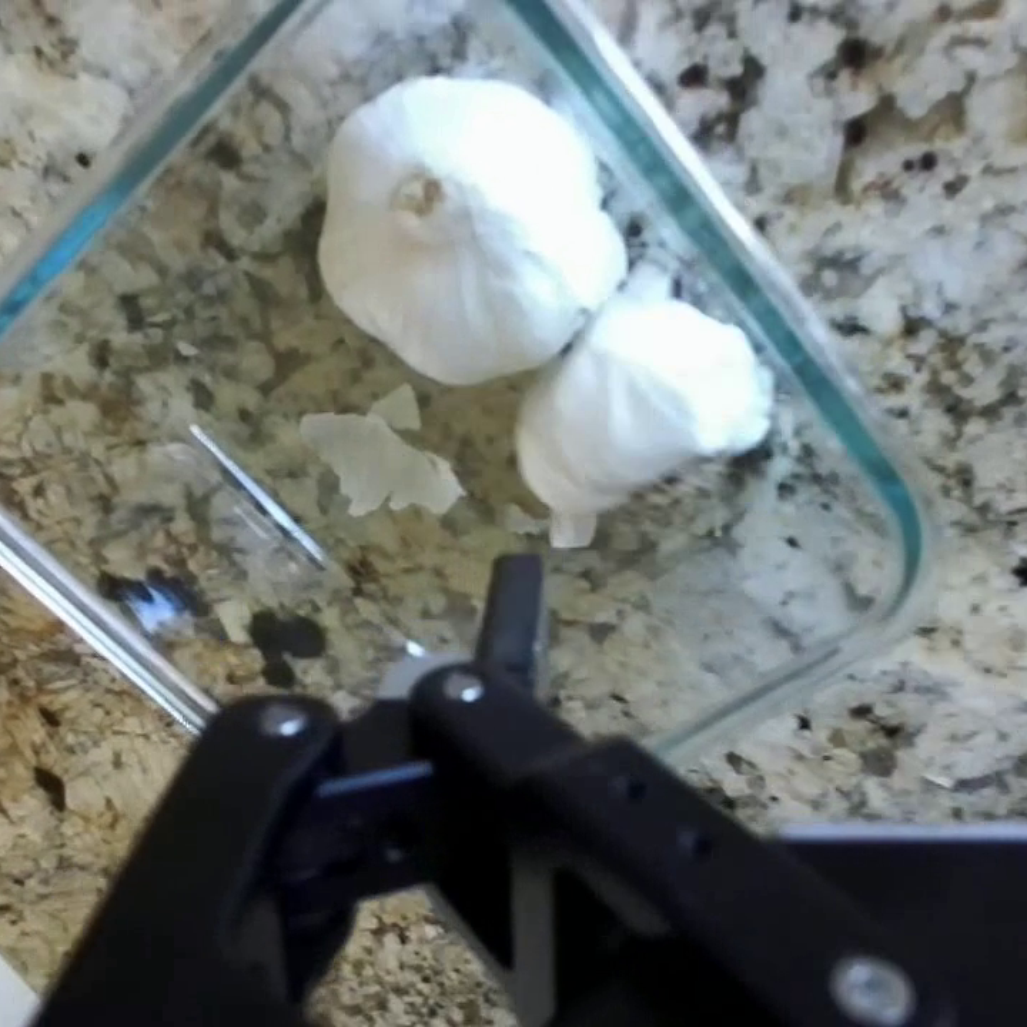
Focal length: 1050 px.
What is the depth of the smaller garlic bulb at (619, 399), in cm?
22.8
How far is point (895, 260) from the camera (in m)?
0.236
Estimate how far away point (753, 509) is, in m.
0.267
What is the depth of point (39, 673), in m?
0.320
